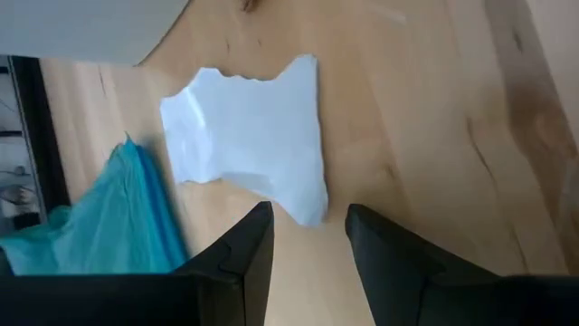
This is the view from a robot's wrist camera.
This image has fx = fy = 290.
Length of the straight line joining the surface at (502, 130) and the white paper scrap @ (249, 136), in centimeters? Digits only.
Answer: 9.2
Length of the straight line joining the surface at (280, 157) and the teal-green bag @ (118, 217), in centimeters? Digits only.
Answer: 14.3
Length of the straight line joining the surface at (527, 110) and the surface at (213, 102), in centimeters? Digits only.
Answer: 12.1
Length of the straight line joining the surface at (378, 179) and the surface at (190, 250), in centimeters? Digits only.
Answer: 11.8
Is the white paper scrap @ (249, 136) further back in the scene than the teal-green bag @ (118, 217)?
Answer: no
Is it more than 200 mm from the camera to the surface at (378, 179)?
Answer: no
